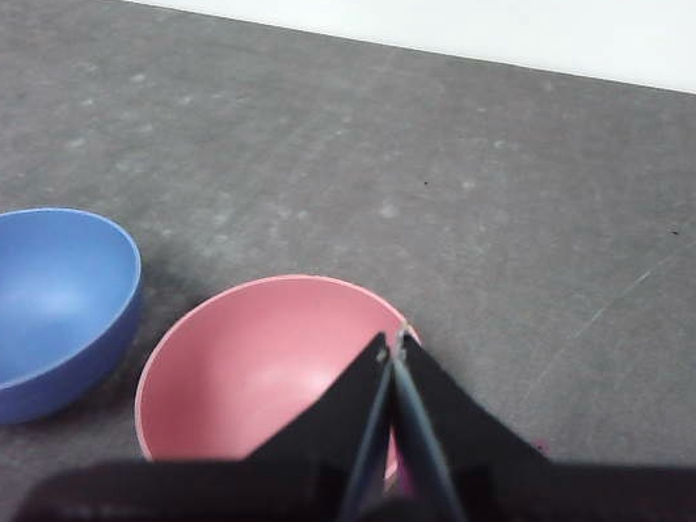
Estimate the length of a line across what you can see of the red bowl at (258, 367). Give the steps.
True span ~ 14.2 cm
Edge pixels: (138, 435), (363, 288)
Span in pixels = sqrt((363 - 138)**2 + (435 - 288)**2) = 269 px
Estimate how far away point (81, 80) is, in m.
0.677
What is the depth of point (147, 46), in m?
0.752
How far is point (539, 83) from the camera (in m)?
0.734
